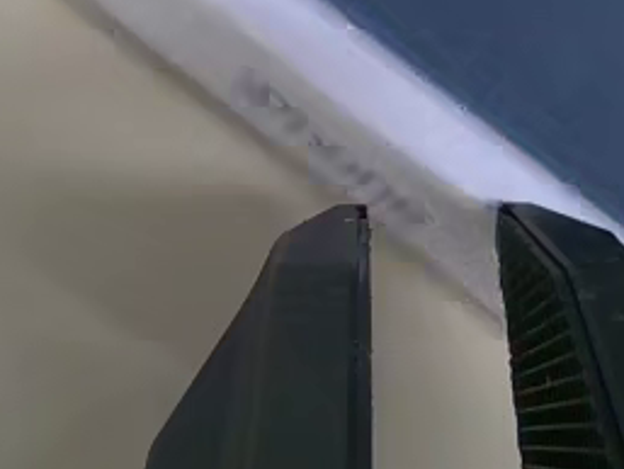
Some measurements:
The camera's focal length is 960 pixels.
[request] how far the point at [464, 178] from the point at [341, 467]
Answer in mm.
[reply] Around 42mm.
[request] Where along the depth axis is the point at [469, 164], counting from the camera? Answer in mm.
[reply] Around 97mm.
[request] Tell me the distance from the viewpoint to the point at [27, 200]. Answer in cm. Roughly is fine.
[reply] Around 13cm.
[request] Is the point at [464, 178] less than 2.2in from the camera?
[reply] No.
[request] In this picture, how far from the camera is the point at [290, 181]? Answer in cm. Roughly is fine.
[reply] Around 13cm.
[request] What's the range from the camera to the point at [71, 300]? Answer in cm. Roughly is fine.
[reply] Around 12cm.
